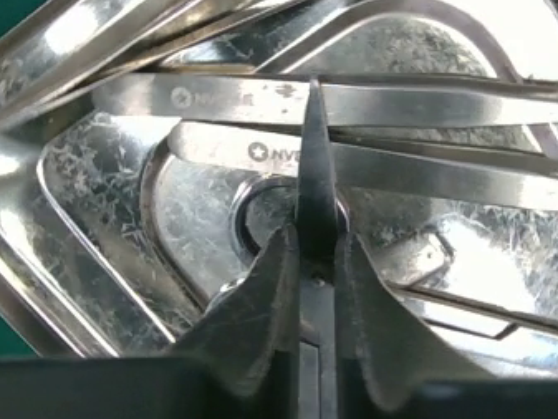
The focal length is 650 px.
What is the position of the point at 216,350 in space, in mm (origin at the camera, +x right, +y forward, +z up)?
(-8, 82, -17)

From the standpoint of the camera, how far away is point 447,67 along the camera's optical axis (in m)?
0.134

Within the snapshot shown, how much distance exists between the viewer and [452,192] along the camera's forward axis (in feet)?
0.474

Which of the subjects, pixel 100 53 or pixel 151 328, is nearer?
pixel 100 53

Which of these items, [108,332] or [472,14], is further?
[108,332]

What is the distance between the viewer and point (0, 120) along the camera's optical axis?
0.145 metres

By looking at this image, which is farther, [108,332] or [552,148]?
[108,332]

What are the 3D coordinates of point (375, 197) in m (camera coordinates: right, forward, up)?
(0.022, 0.147, 0.003)

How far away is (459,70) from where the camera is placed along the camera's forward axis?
134 millimetres

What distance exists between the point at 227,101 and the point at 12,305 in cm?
7.5

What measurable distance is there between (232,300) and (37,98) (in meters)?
0.071

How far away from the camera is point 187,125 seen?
143 millimetres

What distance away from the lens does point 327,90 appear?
0.136 meters

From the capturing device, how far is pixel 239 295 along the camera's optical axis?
0.343 feet

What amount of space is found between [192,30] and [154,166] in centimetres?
3.2

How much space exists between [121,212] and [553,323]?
0.352 ft

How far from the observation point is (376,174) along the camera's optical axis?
144mm

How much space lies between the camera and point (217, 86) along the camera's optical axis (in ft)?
0.454

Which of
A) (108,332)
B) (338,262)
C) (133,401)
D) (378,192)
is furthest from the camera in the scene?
(108,332)

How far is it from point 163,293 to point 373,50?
7.7 cm

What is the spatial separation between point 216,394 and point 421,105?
0.107 m

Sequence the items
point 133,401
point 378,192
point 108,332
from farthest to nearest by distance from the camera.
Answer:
point 108,332 → point 378,192 → point 133,401

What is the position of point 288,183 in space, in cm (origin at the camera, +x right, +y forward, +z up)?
(0.2, 14.7, 0.6)
